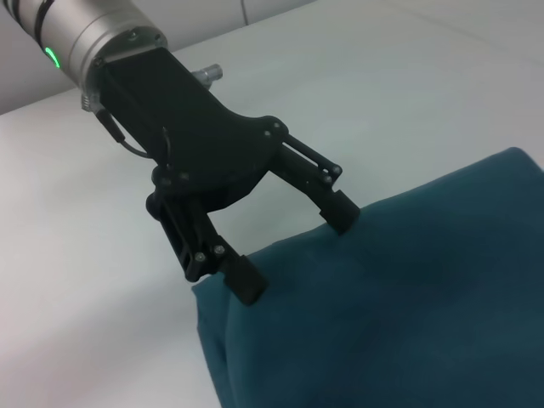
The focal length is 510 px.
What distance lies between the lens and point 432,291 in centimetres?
33.8

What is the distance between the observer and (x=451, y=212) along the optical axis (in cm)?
38.8

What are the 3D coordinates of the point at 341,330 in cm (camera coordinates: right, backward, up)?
(4.1, -32.8, -7.9)

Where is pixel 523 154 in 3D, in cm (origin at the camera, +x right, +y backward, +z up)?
(19.9, -42.1, 4.2)

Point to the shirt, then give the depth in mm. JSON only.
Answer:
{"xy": [409, 314], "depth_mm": 328}

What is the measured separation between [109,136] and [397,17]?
40.7 centimetres

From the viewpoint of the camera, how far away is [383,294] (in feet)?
1.13

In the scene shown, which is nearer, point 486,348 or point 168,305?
point 486,348

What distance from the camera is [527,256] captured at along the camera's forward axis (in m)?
0.34

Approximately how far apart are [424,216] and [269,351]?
156 mm

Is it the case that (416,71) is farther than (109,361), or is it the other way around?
(416,71)

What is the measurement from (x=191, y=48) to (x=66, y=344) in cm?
52.1

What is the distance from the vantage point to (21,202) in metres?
0.53

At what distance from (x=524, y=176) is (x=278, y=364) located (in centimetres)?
24.2

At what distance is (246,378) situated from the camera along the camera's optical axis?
316mm

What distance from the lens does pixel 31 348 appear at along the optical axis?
0.38 meters

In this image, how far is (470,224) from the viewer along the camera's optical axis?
1.229ft

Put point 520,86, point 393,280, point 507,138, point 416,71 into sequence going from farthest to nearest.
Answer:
point 416,71 → point 520,86 → point 507,138 → point 393,280
